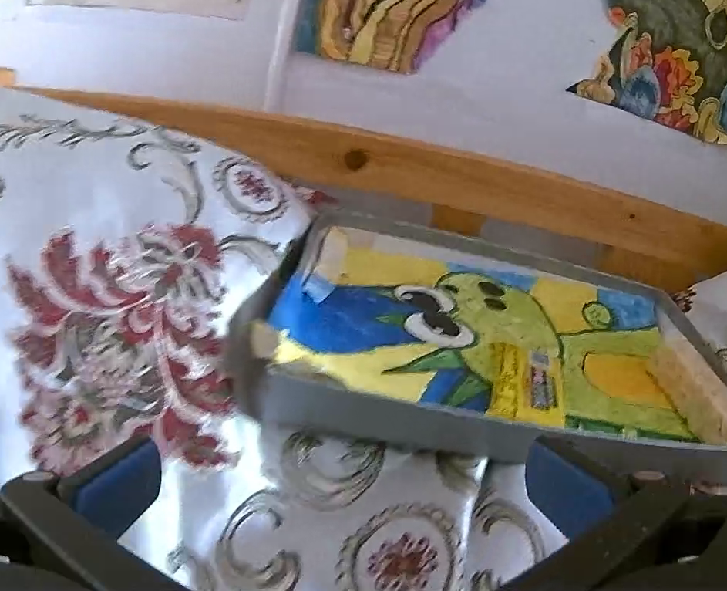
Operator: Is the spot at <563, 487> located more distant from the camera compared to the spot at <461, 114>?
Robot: No
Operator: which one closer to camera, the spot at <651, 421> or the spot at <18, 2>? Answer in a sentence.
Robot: It looks like the spot at <651, 421> is nearer.
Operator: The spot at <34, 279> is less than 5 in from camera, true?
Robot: No
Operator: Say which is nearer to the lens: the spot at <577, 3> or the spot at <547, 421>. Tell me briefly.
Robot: Looks like the spot at <547, 421>.
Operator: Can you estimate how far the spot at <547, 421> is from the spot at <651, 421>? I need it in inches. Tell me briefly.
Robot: Just about 4.3 in.
